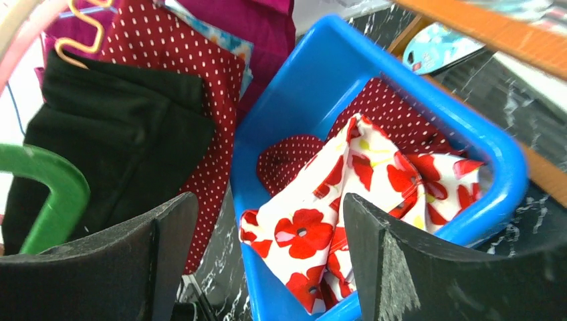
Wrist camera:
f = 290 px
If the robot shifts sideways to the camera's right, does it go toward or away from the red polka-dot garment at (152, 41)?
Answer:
away from
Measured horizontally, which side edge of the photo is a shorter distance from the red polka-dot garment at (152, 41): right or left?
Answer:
left
